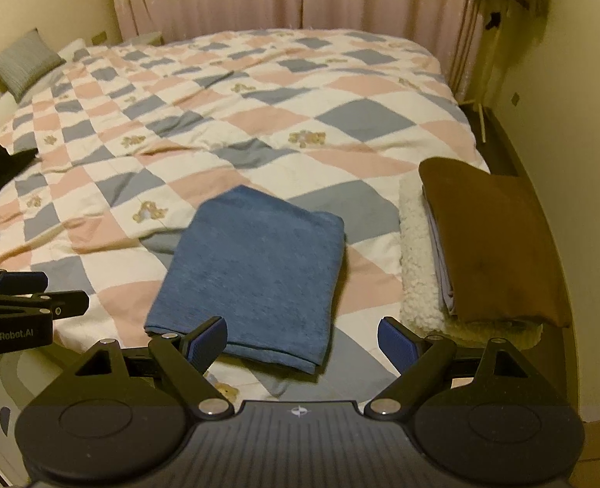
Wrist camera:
the folded blue garment at [252, 272] depth estimate:
37.1 centimeters
